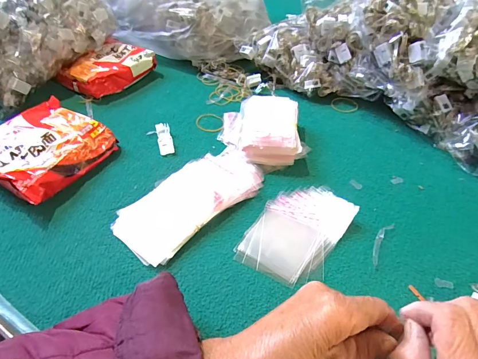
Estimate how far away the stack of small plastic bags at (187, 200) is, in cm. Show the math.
Edges: (128, 247), (246, 158)
Physical size ≈ 17.8 cm
Apparent size = √((246 - 128)² + (247 - 158)²) = 148 px
Focal length ≈ 320 px
Depth = focal length × physical size / apparent size = 320 × 17.8 / 148 = 38.5 cm
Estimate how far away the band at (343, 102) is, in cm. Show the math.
Edges: (330, 103), (358, 107)
Physical size ≈ 4.9 cm
Apparent size = √((358 - 330)² + (107 - 103)²) = 28 px
Depth = focal length × physical size / apparent size = 320 × 4.9 / 28 = 56.0 cm
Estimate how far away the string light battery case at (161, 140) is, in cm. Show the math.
Edges: (156, 124), (165, 155)
Physical size ≈ 4.8 cm
Apparent size = √((165 - 156)² + (155 - 124)²) = 32 px
Depth = focal length × physical size / apparent size = 320 × 4.8 / 32 = 48.0 cm
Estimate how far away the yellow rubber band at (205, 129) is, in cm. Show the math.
Edges: (195, 123), (223, 123)
Physical size ≈ 4.4 cm
Apparent size = 223 - 195 = 28 px
Depth = focal length × physical size / apparent size = 320 × 4.4 / 28 = 50.3 cm
